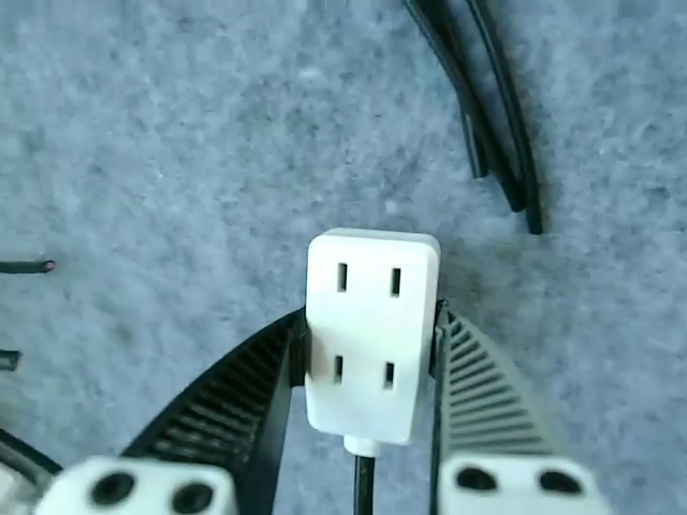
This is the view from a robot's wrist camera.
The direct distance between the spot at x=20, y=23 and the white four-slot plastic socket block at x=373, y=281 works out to 12 centimetres.
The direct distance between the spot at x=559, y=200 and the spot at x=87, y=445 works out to 20 centimetres.
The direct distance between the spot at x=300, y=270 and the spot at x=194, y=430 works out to 7 centimetres.
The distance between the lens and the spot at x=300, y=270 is 15 centimetres.
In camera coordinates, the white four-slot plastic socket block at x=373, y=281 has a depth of 12 centimetres.
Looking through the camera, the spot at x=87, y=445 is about 20 centimetres away.
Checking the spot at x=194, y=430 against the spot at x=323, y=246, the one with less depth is the spot at x=194, y=430.
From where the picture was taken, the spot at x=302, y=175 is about 13 centimetres away.
